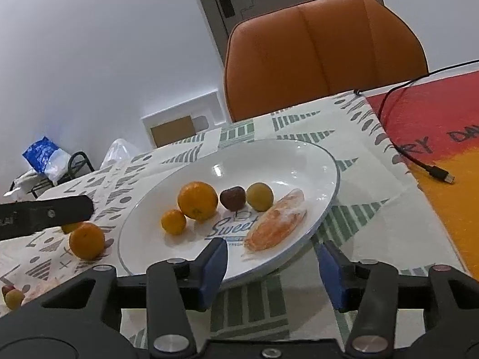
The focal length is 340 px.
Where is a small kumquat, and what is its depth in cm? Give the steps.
Position in the image: (173, 221)
Edges: (164, 212), (182, 233)
Size in pixels = √((182 - 164)² + (233 - 212)²) = 28 px
Actual size ≈ 2.6 cm
Depth = focal length · actual size / size in pixels = 340 · 2.6 / 28 = 31.6 cm
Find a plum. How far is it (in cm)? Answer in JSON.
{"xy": [232, 197], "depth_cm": 31.8}
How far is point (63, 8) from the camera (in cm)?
146.1
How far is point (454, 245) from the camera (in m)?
0.196
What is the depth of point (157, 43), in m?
1.601
